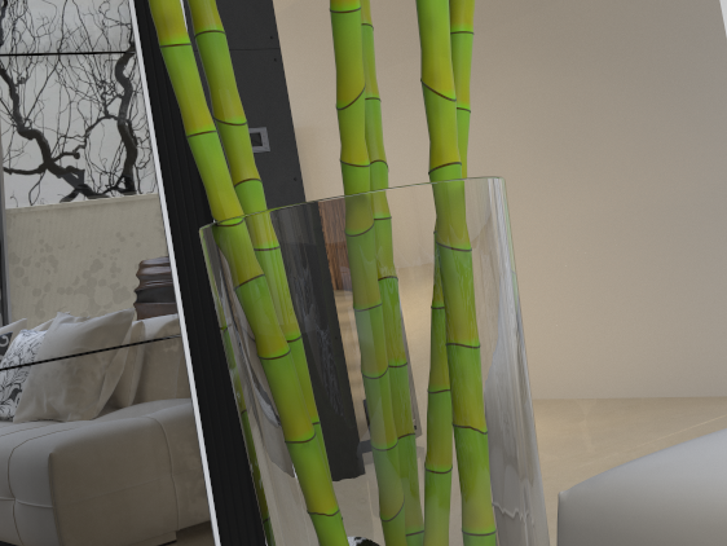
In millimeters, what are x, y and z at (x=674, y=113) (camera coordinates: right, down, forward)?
(1538, -788, 5546)

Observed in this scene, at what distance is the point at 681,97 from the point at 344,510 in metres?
5.17

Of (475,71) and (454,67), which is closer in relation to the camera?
(454,67)

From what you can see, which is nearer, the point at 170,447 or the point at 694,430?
the point at 170,447

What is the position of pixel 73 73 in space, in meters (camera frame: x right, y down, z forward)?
(-0.76, -0.52, 3.04)

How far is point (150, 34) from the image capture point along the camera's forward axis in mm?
3179

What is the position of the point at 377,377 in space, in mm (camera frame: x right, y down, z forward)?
(8, 59, 661)

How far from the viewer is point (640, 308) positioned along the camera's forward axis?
19.4 feet

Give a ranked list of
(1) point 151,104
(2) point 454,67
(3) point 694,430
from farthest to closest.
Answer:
(3) point 694,430
(1) point 151,104
(2) point 454,67

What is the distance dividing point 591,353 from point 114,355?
12.3 feet

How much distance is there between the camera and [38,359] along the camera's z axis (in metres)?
2.92

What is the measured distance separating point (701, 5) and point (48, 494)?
3.83 meters

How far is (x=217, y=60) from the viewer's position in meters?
0.80

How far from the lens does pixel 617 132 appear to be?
587 cm

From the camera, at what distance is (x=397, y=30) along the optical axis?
7.29 metres

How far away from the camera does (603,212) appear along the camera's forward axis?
19.8 ft

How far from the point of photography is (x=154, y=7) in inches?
27.3

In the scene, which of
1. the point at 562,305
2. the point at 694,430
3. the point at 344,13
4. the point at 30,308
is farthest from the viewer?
the point at 562,305

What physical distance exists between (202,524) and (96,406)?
43cm

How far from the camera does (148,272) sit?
3.10 metres

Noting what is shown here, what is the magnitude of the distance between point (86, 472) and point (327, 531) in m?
2.41

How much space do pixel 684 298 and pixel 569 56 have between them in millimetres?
1447

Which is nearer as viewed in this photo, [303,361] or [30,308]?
[303,361]
